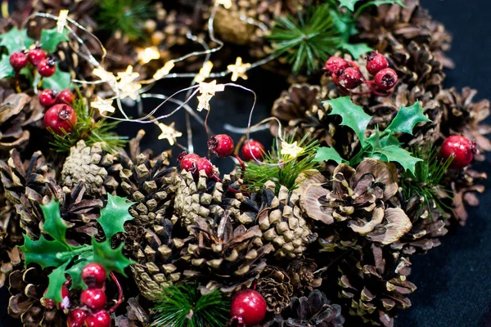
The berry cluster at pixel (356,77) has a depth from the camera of 0.426 meters.
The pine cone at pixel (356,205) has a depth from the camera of 0.395 meters.
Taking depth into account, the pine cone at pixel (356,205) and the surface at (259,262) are 0.053 meters apart.
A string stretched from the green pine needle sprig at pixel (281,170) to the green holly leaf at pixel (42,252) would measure 0.123 meters.
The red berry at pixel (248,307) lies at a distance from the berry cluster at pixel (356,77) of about 0.130 meters.
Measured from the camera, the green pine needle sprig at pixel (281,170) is 0.425 meters away.
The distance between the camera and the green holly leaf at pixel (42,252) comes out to 0.387 meters.
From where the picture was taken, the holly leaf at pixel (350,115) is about 0.419 meters away.
